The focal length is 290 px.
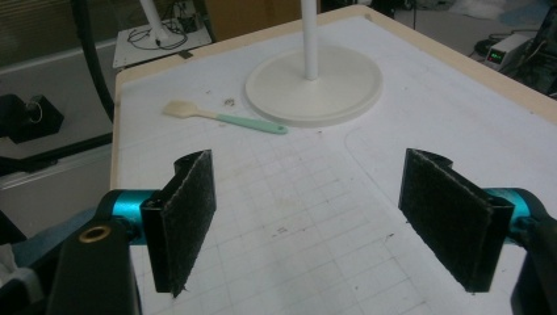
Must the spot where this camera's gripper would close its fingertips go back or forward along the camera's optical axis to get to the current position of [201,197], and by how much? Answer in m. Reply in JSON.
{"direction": "back", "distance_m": 0.019}

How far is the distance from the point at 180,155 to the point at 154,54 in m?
1.844

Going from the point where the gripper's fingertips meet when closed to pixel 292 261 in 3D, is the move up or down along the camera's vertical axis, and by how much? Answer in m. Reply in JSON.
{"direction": "down", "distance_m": 0.088}

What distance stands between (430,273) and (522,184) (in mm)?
144

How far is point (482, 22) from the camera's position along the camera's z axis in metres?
1.879

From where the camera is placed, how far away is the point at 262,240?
0.894ft

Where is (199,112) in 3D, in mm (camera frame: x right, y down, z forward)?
(-120, -67, 429)

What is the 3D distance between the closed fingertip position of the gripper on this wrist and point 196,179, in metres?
0.041

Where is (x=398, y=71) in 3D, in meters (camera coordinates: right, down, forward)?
(0.188, -0.133, 0.445)

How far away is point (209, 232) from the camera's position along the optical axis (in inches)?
11.24

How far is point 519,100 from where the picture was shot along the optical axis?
1.210ft

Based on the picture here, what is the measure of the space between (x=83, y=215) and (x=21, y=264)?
8.5 centimetres

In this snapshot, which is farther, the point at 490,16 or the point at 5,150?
the point at 490,16

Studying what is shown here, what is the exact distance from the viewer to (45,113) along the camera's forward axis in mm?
1544

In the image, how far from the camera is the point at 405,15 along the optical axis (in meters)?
2.107

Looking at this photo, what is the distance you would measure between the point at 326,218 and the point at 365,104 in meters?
0.180

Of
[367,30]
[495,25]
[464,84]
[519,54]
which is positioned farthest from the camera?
[495,25]

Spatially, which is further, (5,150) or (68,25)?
(68,25)

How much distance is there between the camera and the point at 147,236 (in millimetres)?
70

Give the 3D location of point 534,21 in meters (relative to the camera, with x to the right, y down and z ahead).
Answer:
(1.603, -0.849, 1.786)

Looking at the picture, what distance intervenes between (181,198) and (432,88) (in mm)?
423

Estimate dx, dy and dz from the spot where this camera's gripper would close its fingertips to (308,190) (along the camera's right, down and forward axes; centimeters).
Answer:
(2.3, 3.0, 19.4)

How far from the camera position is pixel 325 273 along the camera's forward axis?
244 mm

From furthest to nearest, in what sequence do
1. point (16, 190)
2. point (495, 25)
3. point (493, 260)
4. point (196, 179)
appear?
point (495, 25)
point (16, 190)
point (196, 179)
point (493, 260)

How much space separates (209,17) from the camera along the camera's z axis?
70.11 inches

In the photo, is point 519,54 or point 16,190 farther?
point 519,54

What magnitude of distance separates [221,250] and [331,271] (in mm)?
104
